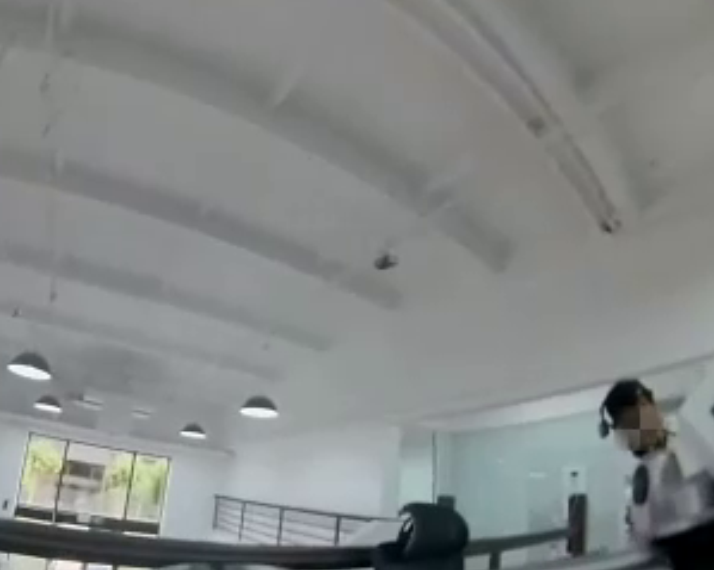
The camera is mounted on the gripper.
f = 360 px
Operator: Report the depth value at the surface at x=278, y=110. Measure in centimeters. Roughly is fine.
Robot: 256
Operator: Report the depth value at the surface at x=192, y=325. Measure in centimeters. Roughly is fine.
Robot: 481
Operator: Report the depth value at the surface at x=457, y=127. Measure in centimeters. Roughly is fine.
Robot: 276
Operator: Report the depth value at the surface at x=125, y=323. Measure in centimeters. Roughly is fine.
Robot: 456
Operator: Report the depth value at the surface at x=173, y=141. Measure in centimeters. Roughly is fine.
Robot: 268
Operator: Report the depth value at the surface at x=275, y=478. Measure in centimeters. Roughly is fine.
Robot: 569
